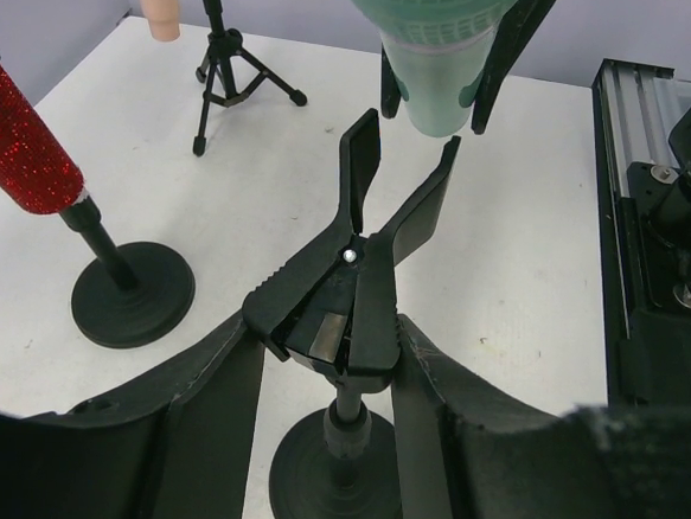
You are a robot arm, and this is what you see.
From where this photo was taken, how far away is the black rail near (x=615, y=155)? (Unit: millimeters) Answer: It's about 556mm away.
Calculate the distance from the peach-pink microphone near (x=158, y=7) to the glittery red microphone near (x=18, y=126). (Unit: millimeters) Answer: About 219mm apart.
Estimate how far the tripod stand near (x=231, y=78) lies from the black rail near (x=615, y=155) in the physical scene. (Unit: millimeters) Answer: They're about 467mm apart.
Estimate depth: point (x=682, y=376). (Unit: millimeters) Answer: That's 395mm.
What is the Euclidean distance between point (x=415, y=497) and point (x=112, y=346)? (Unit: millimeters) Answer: Roughly 379mm in a straight line.
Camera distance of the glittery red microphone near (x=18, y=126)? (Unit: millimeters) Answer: Approximately 226mm.
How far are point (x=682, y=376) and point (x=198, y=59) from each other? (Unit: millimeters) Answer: About 679mm, straight-line.
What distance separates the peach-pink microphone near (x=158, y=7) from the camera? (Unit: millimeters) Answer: The camera is 389mm from the peach-pink microphone near (x=158, y=7).
